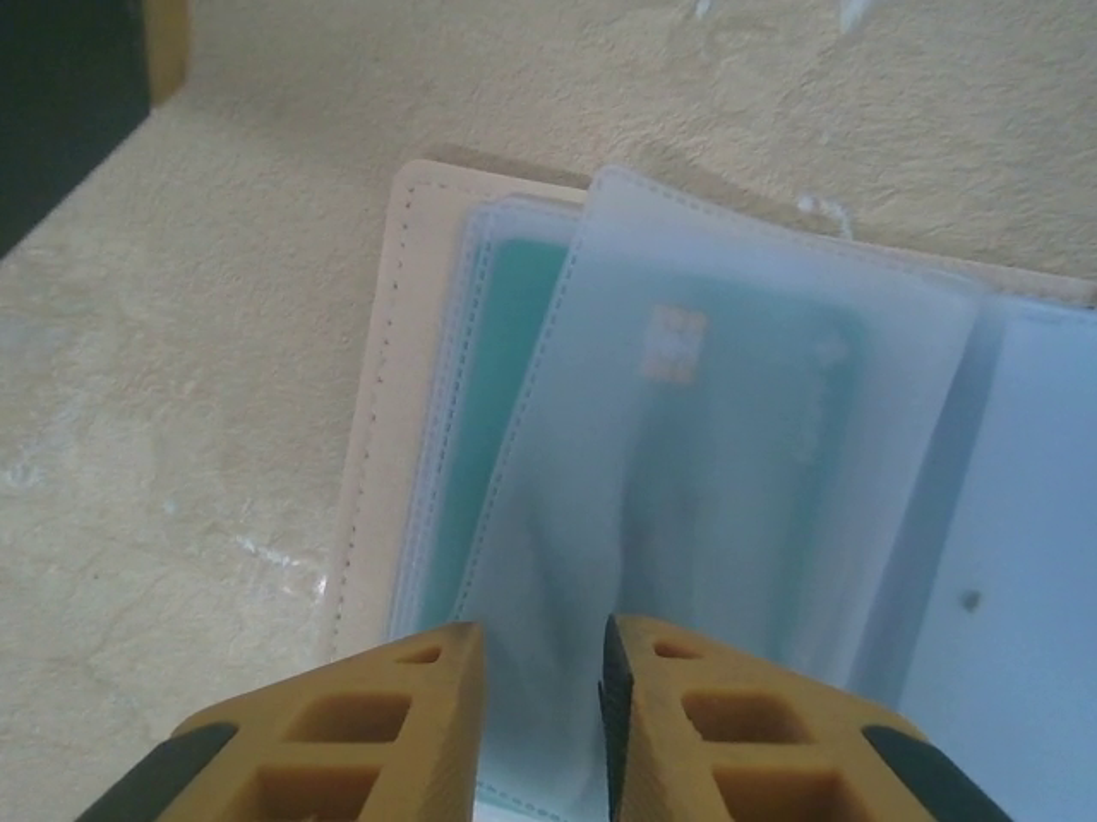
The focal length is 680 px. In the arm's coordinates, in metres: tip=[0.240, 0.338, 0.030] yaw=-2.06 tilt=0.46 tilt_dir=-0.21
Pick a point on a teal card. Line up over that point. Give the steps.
Teal card: pixel (509, 393)
Where the gripper would land: (562, 615)
Error right in the picture ~ -0.008 m
Error up in the picture ~ 0.036 m
Picture right, in the arm's axes = (cos(yaw), sin(yaw)) = (cos(-2.06), sin(-2.06)) = (-0.470, -0.883)
Picture up, in the arm's axes = (-sin(yaw), cos(yaw)) = (0.883, -0.470)
Move = error right * picture right + error up * picture up = -0.008 * (-0.470, -0.883) + 0.036 * (0.883, -0.470) = (0.036, -0.010) m
Goal = tip + move = (0.240, 0.338) + (0.036, -0.010) = (0.276, 0.328) m
Distance to move = sqrt(0.036**2 + (-0.010)**2) = 0.037 m
Lined up to begin with (within 0.02 m)? 0.037 >= 0.02, so no
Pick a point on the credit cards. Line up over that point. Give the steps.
Credit cards: pixel (755, 514)
Where the gripper would land: (562, 615)
Error right in the picture ~ 0.031 m
Error up in the picture ~ 0.016 m
Picture right, in the arm's axes = (cos(yaw), sin(yaw)) = (cos(-2.06), sin(-2.06)) = (-0.470, -0.883)
Picture up, in the arm's axes = (-sin(yaw), cos(yaw)) = (0.883, -0.470)
Move = error right * picture right + error up * picture up = 0.031 * (-0.470, -0.883) + 0.016 * (0.883, -0.470) = (0.000, -0.035) m
Goal = tip + move = (0.240, 0.338) + (0.000, -0.035) = (0.240, 0.303) m
Distance to move = sqrt(0.000**2 + (-0.035)**2) = 0.035 m
Lined up to begin with (within 0.02 m)? 0.035 >= 0.02, so no
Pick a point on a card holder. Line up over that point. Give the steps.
Card holder: pixel (365, 446)
Where the gripper would land: (562, 615)
Error right in the picture ~ -0.032 m
Error up in the picture ~ 0.027 m
Picture right, in the arm's axes = (cos(yaw), sin(yaw)) = (cos(-2.06), sin(-2.06)) = (-0.470, -0.883)
Picture up, in the arm's axes = (-sin(yaw), cos(yaw)) = (0.883, -0.470)
Move = error right * picture right + error up * picture up = -0.032 * (-0.470, -0.883) + 0.027 * (0.883, -0.470) = (0.039, 0.016) m
Goal = tip + move = (0.240, 0.338) + (0.039, 0.016) = (0.279, 0.354) m
Distance to move = sqrt(0.039**2 + 0.016**2) = 0.042 m
Lined up to begin with (within 0.02 m)? 0.042 >= 0.02, so no
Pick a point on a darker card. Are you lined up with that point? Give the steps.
Darker card: pixel (772, 428)
Where the gripper would land: (562, 615)
Error right in the picture ~ 0.033 m
Error up in the picture ~ 0.030 m
Picture right, in the arm's axes = (cos(yaw), sin(yaw)) = (cos(-2.06), sin(-2.06)) = (-0.470, -0.883)
Picture up, in the arm's axes = (-sin(yaw), cos(yaw)) = (0.883, -0.470)
Move = error right * picture right + error up * picture up = 0.033 * (-0.470, -0.883) + 0.030 * (0.883, -0.470) = (0.011, -0.043) m
Goal = tip + move = (0.240, 0.338) + (0.011, -0.043) = (0.251, 0.295) m
Distance to move = sqrt(0.011**2 + (-0.043)**2) = 0.044 m
Lined up (within 0.02 m)? 0.044 >= 0.02, so no
